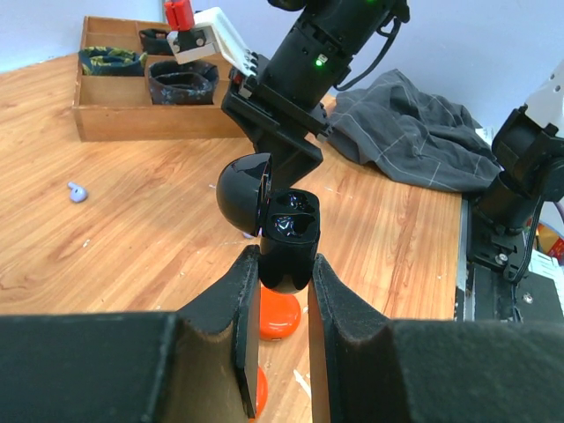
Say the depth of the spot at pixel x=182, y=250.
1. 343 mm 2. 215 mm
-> 1
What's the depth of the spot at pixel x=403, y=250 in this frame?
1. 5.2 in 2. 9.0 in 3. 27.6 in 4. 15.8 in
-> 4
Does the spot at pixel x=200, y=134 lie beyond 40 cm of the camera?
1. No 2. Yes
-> 2
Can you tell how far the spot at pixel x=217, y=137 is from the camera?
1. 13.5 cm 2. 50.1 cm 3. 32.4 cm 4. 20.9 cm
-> 2
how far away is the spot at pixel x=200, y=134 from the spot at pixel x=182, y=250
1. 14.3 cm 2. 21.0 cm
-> 2
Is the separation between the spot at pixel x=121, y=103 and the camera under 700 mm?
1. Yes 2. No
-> 1
